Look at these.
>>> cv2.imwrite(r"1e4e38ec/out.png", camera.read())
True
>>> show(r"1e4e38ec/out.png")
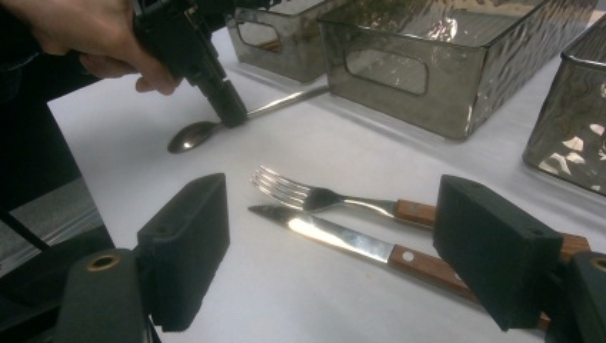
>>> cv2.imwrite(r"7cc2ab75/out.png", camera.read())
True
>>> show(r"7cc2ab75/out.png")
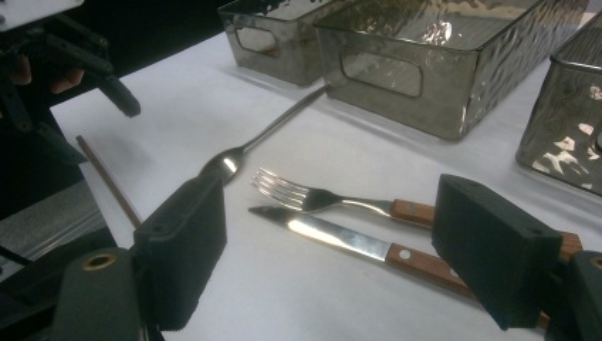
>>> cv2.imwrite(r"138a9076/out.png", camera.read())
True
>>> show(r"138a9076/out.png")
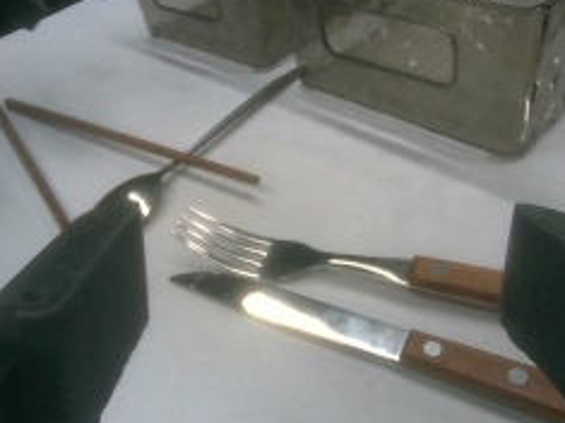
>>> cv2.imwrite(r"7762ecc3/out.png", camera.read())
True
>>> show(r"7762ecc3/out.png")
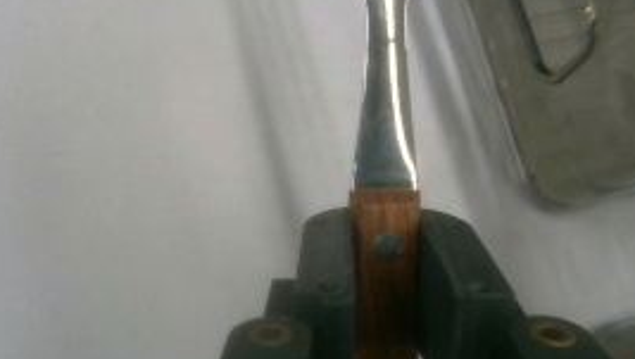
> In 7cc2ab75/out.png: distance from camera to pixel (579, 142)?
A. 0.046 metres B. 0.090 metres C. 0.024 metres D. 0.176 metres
D
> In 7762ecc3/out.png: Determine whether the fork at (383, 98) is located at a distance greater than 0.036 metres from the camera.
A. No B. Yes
B
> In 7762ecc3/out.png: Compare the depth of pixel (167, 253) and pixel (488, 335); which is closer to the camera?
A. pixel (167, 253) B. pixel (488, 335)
B
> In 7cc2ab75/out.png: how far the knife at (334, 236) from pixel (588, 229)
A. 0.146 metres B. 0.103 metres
A
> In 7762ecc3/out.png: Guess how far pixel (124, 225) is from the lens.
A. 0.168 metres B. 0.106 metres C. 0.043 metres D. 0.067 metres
A
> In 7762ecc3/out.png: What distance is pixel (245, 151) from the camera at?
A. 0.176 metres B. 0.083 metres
A
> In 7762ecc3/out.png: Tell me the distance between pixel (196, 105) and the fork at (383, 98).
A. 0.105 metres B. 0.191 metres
A
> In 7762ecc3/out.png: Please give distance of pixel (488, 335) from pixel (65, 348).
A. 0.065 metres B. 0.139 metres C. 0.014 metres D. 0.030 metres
B
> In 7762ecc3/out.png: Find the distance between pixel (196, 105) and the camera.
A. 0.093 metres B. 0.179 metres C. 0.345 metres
B
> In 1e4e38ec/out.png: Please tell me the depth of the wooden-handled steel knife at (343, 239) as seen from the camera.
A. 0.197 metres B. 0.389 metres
A
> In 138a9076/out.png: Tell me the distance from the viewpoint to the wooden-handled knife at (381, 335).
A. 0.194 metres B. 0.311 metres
A
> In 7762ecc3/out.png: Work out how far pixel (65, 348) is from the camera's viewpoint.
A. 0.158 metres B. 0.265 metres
A
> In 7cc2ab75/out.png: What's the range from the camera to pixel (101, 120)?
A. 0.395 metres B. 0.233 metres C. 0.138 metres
A
